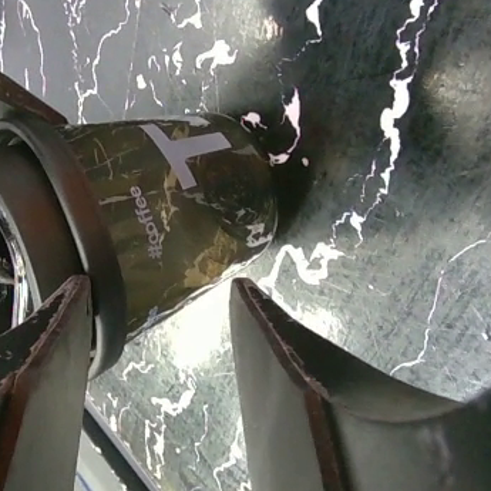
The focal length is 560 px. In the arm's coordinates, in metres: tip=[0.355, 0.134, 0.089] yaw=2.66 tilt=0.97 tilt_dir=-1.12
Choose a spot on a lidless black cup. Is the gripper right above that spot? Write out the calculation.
Lidless black cup: pixel (157, 208)
Where the gripper would land: (338, 214)
Error right in the image ≈ -0.019 m
Error up in the image ≈ 0.014 m
Image right, in the arm's axes = (cos(yaw), sin(yaw)) = (cos(2.66), sin(2.66)) = (-0.886, 0.463)
Image up, in the arm's axes = (-sin(yaw), cos(yaw)) = (-0.463, -0.886)
Move = error right × image right + error up × image up = -0.019 × (-0.886, 0.463) + 0.014 × (-0.463, -0.886) = (0.010, -0.021) m
Goal = tip + move = (0.355, 0.134) + (0.010, -0.021) = (0.365, 0.113) m
Length of the move = √(0.010² + (-0.021)²) = 0.023 m
Lined up (within 0.02 m)? 0.023 ≥ 0.02, so no
